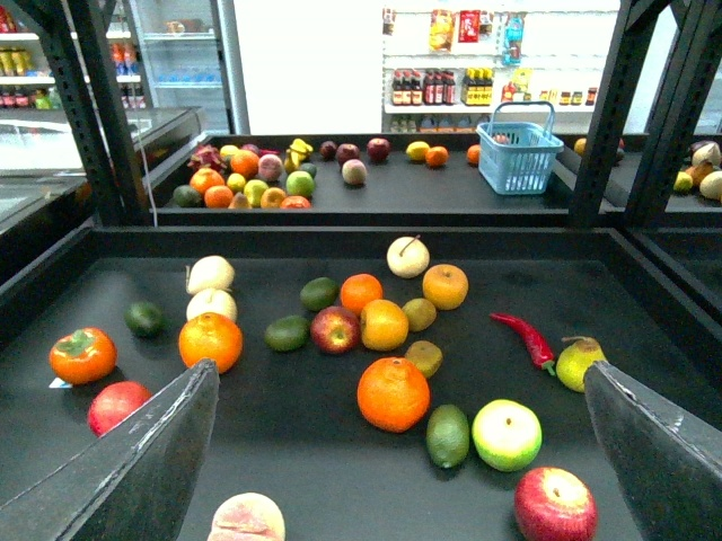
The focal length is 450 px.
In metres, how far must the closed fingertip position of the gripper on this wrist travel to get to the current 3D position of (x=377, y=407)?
0.51

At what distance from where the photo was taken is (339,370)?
0.72 m

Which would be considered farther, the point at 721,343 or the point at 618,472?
the point at 721,343

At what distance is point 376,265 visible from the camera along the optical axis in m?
1.03

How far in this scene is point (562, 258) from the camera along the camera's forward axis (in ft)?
3.38

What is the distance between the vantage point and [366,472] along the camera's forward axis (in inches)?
22.13

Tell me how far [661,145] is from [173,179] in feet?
4.34

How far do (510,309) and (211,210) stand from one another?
0.75 m

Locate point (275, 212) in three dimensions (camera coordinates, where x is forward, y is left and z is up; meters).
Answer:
(1.116, 0.212, 0.158)

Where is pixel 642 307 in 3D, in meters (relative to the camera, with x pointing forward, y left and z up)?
(0.856, -0.541, -0.060)

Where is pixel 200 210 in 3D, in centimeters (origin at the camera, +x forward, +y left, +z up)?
(112.1, 40.2, 16.5)

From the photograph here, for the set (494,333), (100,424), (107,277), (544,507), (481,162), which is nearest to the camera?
(544,507)

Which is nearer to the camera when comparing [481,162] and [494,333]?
[494,333]

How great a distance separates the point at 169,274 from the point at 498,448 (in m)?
0.78

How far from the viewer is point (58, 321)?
85.1 cm

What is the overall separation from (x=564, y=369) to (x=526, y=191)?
89.5 centimetres

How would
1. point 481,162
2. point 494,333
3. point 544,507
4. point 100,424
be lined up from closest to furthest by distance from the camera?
point 544,507 < point 100,424 < point 494,333 < point 481,162

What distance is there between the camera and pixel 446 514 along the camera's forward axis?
0.51 metres

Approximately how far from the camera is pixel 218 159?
163.1 centimetres

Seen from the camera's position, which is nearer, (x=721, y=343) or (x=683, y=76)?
(x=721, y=343)

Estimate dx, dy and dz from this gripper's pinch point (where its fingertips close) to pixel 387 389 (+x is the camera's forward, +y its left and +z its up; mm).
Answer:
(486, -27, -126)

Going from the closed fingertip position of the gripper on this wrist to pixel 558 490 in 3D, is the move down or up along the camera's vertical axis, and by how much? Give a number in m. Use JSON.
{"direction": "down", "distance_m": 0.206}

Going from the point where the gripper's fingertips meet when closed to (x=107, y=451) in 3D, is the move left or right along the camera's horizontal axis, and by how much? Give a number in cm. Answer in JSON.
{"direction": "left", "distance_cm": 4.7}

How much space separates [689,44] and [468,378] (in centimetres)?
76.8

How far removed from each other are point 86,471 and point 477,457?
0.58 meters

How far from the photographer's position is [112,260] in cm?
105.8

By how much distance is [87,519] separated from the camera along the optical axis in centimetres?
6.3
